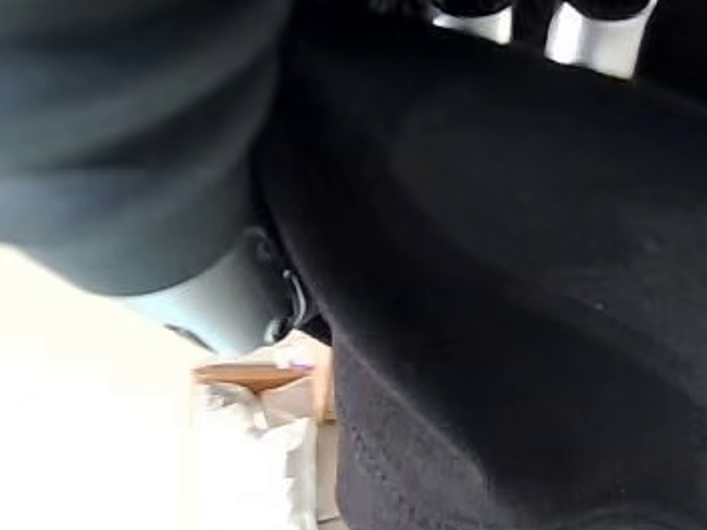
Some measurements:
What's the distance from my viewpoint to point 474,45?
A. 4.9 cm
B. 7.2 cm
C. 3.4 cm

B.

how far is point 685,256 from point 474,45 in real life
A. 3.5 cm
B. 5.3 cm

A.

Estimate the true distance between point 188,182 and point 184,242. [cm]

0.9 cm

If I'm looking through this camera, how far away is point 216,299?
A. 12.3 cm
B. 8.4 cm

B.

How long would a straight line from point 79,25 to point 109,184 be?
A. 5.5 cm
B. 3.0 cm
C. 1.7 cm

C.

